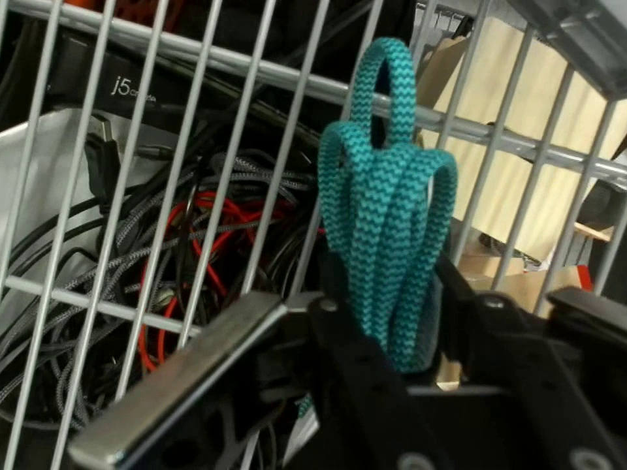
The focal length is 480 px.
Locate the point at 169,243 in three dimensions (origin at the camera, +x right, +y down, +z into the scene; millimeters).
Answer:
(-84, 5, 277)

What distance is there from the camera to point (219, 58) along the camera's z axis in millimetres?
190

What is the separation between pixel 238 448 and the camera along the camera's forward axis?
0.318 ft

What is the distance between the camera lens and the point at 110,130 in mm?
255

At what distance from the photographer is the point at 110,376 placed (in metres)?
0.321

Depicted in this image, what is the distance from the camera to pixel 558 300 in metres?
0.125

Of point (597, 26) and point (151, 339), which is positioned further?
point (151, 339)

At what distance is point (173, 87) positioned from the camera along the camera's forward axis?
0.870 feet

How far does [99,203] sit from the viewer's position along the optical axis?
277 millimetres

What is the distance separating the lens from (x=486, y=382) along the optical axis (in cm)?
10.0

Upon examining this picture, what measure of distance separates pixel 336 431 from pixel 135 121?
15.2 cm

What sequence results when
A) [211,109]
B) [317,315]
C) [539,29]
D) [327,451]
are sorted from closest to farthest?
[327,451] → [317,315] → [539,29] → [211,109]

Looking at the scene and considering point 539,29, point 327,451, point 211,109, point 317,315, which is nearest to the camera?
point 327,451

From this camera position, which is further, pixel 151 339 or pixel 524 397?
pixel 151 339

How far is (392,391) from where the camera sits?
3.48 inches

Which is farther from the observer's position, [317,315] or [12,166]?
[12,166]

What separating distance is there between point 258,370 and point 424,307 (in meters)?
0.063

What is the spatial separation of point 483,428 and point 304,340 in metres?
0.046

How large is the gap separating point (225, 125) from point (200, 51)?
0.072 m

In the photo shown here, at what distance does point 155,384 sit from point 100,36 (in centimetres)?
14.8

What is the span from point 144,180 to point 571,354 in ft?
0.900

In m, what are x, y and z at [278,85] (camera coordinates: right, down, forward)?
(-0.014, -0.062, 0.197)

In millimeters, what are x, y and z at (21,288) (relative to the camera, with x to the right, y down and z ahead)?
(-120, 22, 195)
